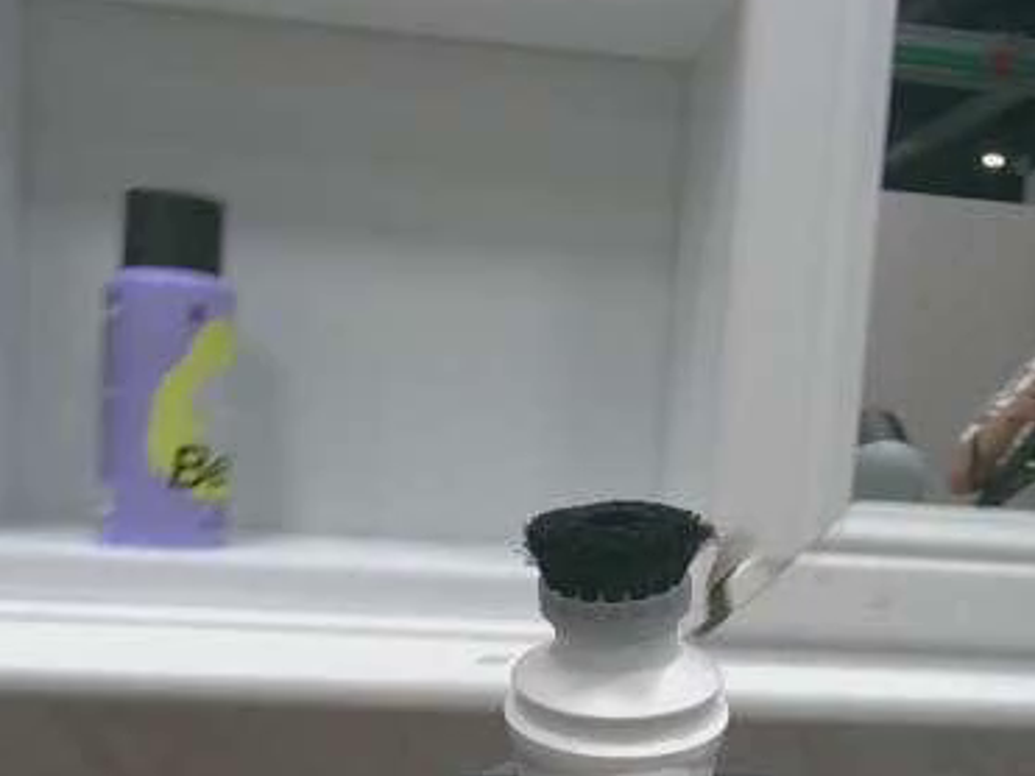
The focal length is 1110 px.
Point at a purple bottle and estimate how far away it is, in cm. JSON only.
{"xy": [168, 330], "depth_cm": 36.8}
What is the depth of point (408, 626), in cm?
36.5
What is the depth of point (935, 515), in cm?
38.1
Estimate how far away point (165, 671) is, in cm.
33.4
